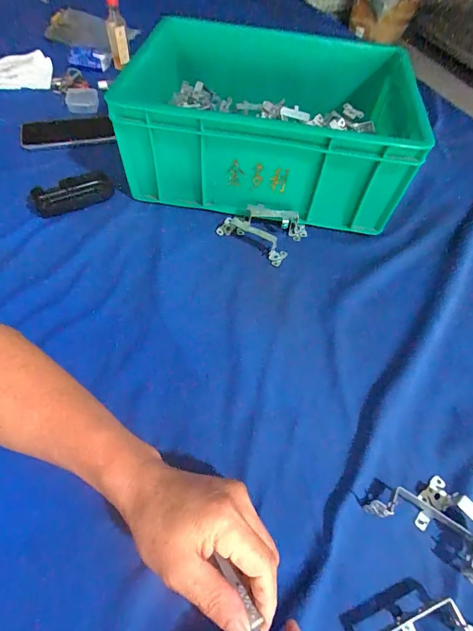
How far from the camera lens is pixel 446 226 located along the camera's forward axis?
534mm

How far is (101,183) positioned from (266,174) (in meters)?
0.247

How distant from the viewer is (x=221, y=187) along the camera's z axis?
0.488 metres

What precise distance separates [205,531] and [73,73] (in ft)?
2.757

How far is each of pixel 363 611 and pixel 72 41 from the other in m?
1.127

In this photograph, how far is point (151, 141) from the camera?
0.432 metres

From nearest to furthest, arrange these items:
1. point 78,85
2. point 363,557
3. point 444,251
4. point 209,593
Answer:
point 209,593 → point 363,557 → point 444,251 → point 78,85

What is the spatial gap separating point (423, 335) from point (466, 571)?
23.3 cm

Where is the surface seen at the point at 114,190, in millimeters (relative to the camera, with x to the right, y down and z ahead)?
(-183, -188, 505)

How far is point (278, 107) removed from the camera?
1.838 ft

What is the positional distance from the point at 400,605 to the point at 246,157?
493mm

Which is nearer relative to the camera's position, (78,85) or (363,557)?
(363,557)

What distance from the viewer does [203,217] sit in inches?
20.17

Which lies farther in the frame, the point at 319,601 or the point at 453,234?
the point at 453,234

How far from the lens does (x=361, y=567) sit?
0.283 metres

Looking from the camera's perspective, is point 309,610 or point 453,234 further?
point 453,234

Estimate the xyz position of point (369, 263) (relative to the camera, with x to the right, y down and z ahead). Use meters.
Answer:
(0.188, -0.073, 0.474)

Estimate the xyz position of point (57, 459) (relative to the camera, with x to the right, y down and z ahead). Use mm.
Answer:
(-152, 122, 284)

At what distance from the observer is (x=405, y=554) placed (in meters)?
0.291

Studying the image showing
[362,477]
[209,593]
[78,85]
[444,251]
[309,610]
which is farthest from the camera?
[78,85]

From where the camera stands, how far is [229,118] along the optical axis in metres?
0.396

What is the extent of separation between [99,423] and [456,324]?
0.423 m

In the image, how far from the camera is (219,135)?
0.416 m
